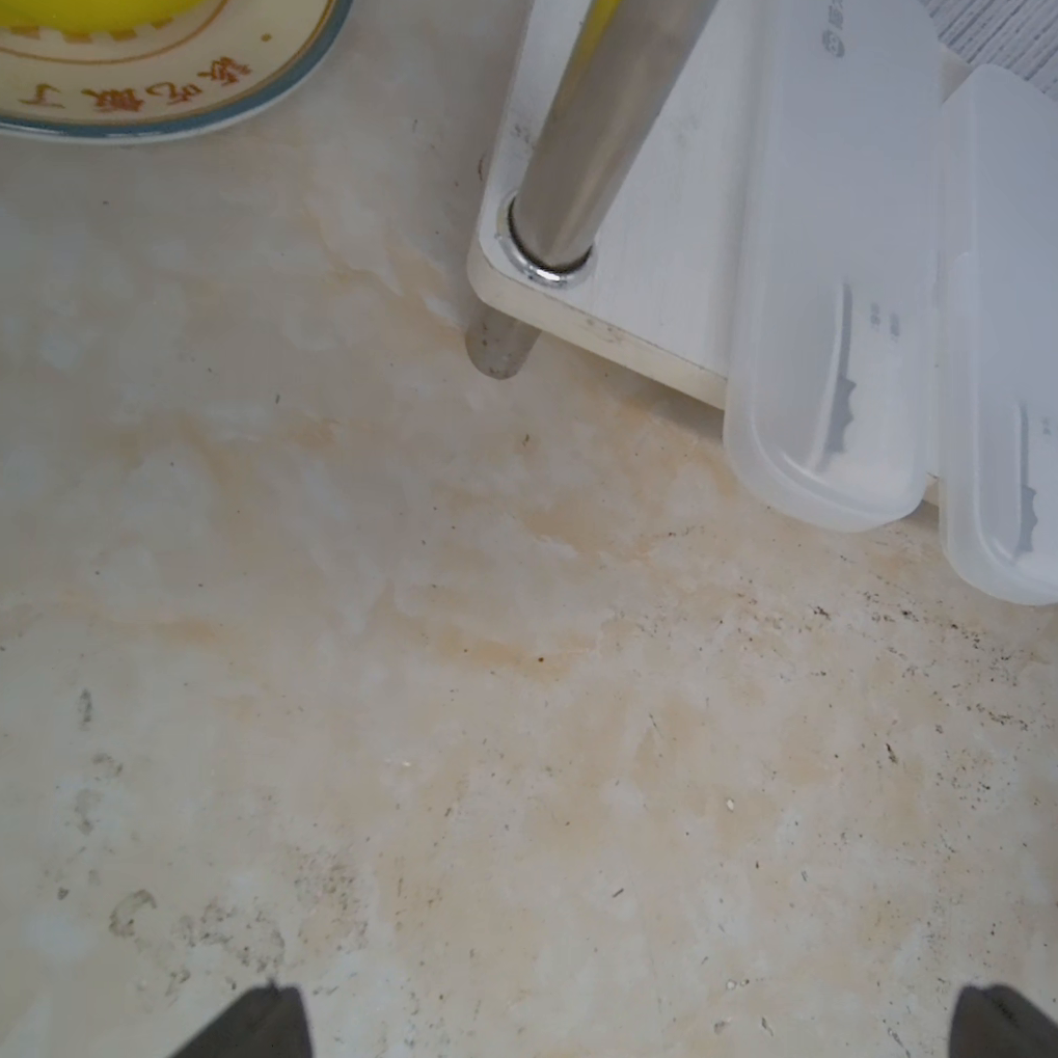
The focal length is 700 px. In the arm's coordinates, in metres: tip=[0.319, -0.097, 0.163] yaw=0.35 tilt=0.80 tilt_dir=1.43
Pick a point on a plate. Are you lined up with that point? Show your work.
Plate: at (172, 78)
Going straight down, the gripper lands at: (411, 871)
Gap right in the image ≈ -0.090 m
Gap up in the image ≈ 0.234 m
Image right, in the arm's axes = (cos(yaw), sin(yaw)) = (cos(0.35), sin(0.35)) = (0.939, 0.343)
Image up, in the arm's axes = (-sin(yaw), cos(yaw)) = (-0.343, 0.939)
Move = gap right * image right + gap up * image up = -0.090 * (0.939, 0.343) + 0.234 * (-0.343, 0.939) = (-0.165, 0.189) m
New position = tip + move = (0.319, -0.097) + (-0.165, 0.189) = (0.154, 0.092) m
Length of the move = sqrt((-0.165)^2 + 0.189^2) = 0.251 m
Lined up (within 0.02 m)? 0.251 >= 0.02, so no
